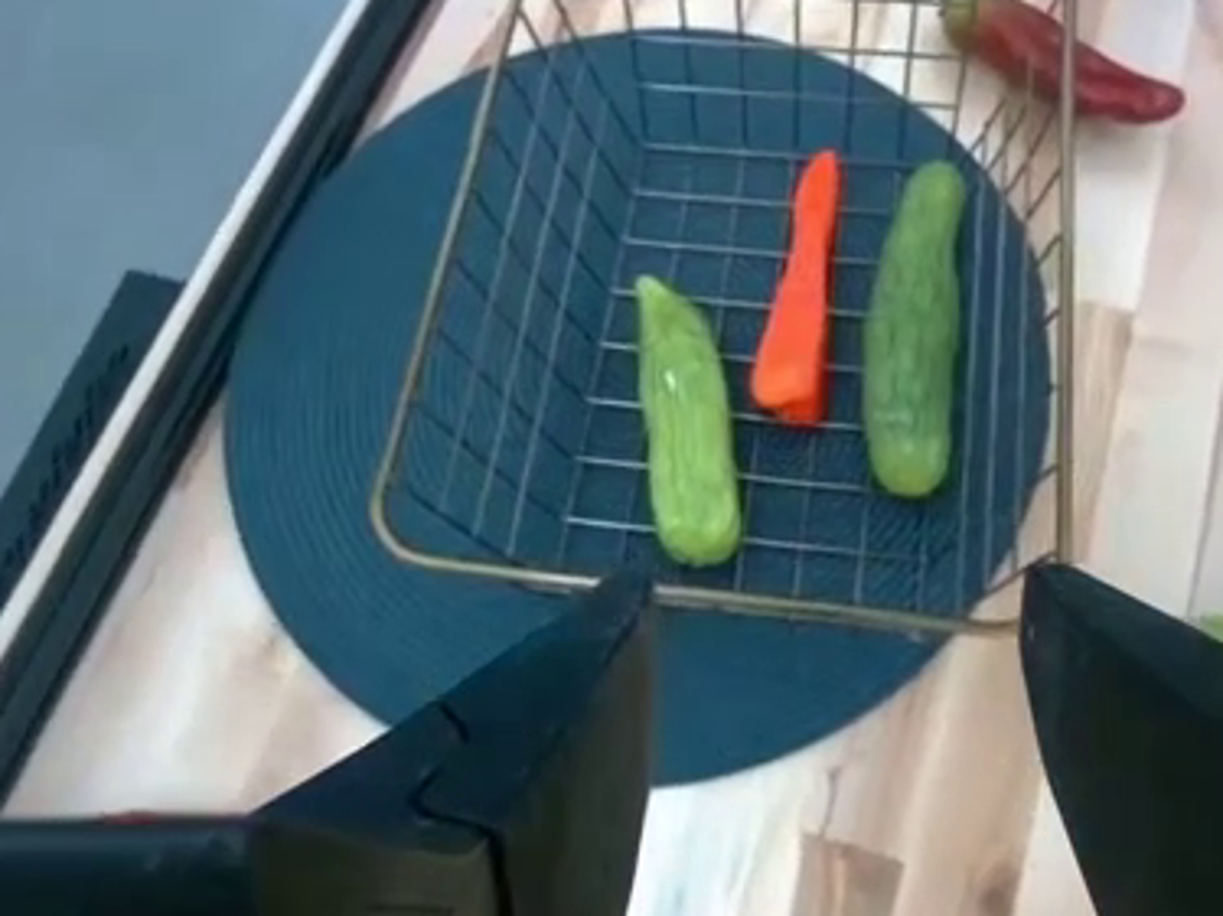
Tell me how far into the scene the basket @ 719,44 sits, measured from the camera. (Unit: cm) 56.4 centimeters
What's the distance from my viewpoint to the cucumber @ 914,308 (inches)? 17.9 inches
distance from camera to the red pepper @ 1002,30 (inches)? 20.6 inches
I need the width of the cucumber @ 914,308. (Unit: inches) 1.6 inches
